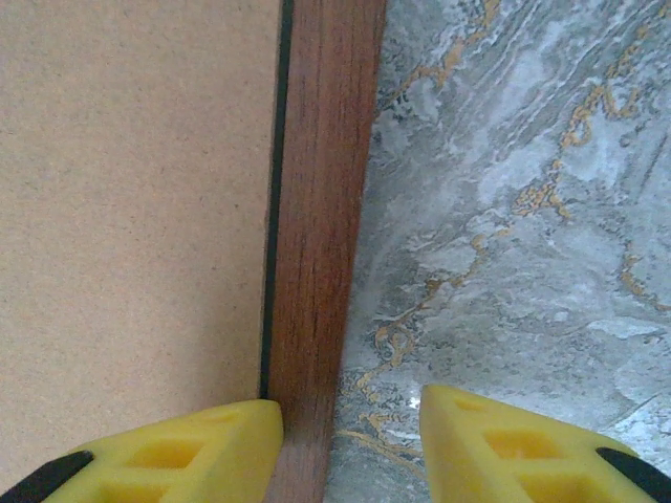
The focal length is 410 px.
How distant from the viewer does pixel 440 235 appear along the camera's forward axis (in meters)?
0.090

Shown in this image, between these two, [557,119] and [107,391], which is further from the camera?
[107,391]

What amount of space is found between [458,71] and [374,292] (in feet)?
0.163

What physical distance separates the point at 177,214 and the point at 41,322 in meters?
0.054

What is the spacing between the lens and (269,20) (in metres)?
0.077

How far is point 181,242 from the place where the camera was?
3.70 inches

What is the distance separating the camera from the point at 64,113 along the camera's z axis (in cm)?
8.9

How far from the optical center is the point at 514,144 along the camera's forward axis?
8.2 centimetres

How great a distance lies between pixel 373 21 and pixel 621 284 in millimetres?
76

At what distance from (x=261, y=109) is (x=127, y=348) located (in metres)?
0.071

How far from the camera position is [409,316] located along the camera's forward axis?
9.7 centimetres

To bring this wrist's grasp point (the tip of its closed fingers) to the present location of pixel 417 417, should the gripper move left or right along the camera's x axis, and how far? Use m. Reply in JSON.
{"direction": "right", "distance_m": 0.020}

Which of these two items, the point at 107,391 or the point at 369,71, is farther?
the point at 107,391

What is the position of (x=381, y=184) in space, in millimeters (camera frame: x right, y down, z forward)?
(9, -14, 88)

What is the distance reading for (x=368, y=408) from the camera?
0.347 ft

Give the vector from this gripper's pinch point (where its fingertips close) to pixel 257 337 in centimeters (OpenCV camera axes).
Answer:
(-2.0, -1.5, 0.3)

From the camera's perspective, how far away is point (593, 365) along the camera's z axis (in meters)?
0.096

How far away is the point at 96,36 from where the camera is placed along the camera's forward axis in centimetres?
8.2

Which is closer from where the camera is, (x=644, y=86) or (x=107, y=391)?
(x=644, y=86)

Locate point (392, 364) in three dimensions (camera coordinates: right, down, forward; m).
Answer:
(0.014, 0.028, 0.101)

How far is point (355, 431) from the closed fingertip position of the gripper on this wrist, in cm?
2.0

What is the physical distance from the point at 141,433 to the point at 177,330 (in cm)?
3.3

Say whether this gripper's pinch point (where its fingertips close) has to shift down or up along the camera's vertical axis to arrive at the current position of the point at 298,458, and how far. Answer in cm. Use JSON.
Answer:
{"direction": "down", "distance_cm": 1.7}

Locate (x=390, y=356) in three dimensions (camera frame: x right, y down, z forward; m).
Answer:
(0.013, 0.026, 0.100)
